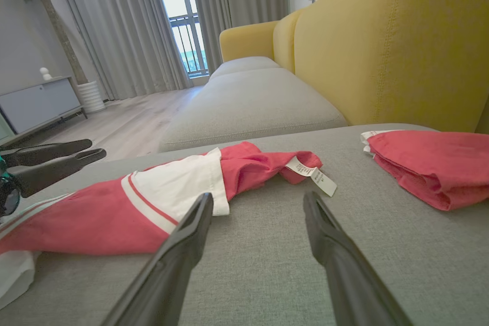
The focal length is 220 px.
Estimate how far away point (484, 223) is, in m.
0.197
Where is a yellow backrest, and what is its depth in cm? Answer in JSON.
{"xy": [398, 57], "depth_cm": 46.6}
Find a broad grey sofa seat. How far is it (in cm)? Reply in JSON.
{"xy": [457, 259], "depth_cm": 17.3}
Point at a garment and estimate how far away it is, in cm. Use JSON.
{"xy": [117, 218], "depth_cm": 22.2}
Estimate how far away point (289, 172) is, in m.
0.266
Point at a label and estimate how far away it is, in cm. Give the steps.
Location: (324, 182)
Endpoints: (291, 159), (335, 189)
Size in the image = √((335 − 291)² + (189 − 159)²) = 53 px
Real size ≈ 6.2 cm
Distance from the camera = focal length × real size ÷ size in the image = 220 × 6.2 ÷ 53 = 25.7 cm
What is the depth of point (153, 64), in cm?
330.3
